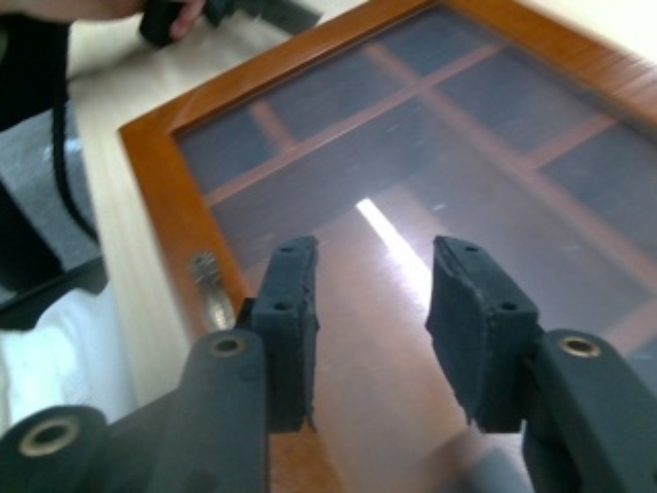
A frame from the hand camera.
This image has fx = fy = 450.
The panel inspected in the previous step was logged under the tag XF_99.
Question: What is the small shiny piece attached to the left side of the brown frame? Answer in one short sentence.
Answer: It is a small metal fitting that looks like a latch or hinge.

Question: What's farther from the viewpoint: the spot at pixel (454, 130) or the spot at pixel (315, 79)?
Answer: spot at pixel (315, 79)

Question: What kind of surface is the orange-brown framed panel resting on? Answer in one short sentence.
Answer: It is resting on a pale, light-wood-coloured tabletop.

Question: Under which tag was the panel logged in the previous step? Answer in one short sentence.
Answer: The panel was logged under the tag XF_99.

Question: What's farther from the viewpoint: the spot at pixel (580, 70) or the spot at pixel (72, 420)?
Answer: spot at pixel (580, 70)

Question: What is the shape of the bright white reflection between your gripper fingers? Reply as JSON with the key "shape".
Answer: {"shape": "long thin strip"}

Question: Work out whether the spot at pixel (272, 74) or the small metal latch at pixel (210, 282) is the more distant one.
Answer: spot at pixel (272, 74)

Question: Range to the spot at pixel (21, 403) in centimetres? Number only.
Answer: 27.7

